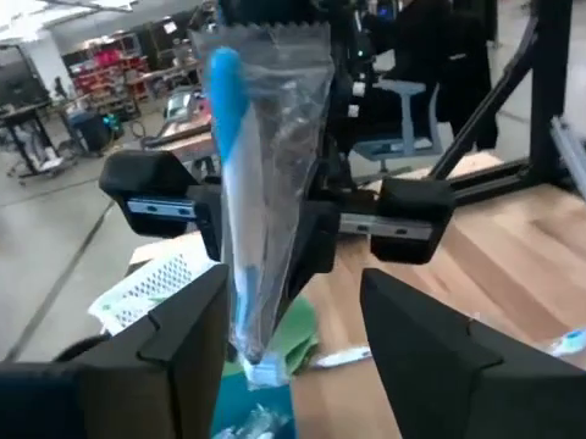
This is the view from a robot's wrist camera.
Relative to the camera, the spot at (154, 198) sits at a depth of 0.23 m.
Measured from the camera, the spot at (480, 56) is 2.13 m away.
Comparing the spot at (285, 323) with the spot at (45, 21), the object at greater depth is the spot at (45, 21).
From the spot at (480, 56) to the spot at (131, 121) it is 4.75 m.
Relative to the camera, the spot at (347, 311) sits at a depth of 0.53 m.
